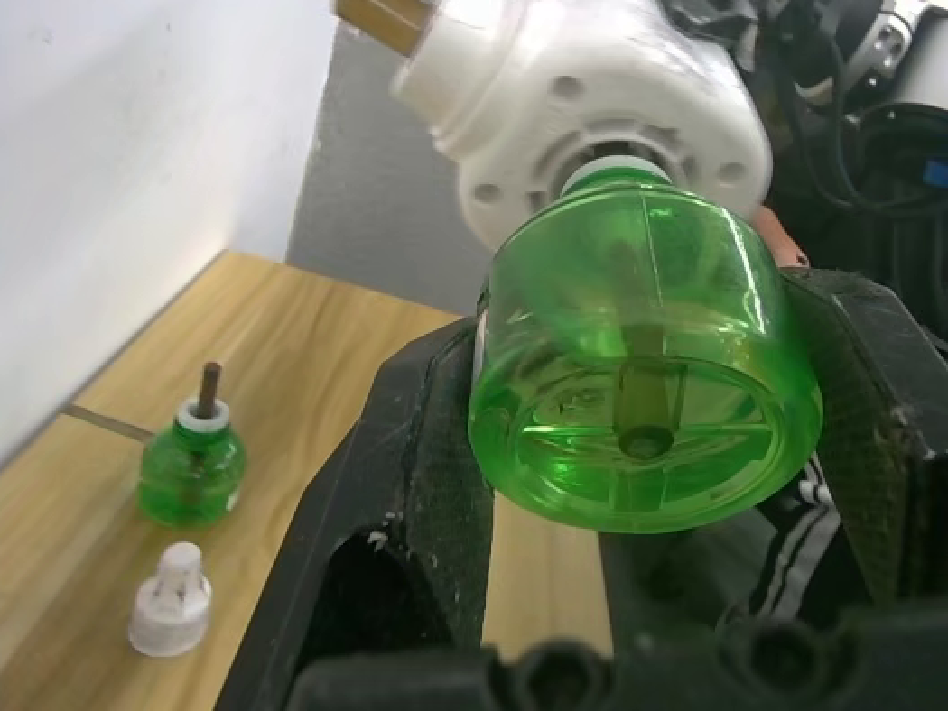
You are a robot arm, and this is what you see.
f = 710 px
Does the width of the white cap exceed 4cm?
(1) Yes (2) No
2
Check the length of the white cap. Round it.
5cm
